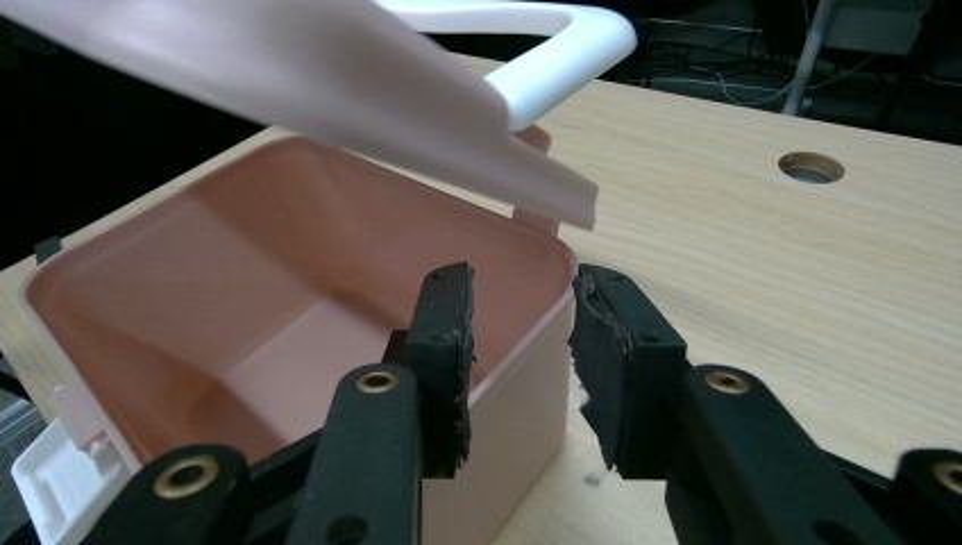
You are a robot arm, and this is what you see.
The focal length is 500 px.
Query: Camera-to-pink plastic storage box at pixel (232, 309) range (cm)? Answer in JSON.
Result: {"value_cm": 31.2}
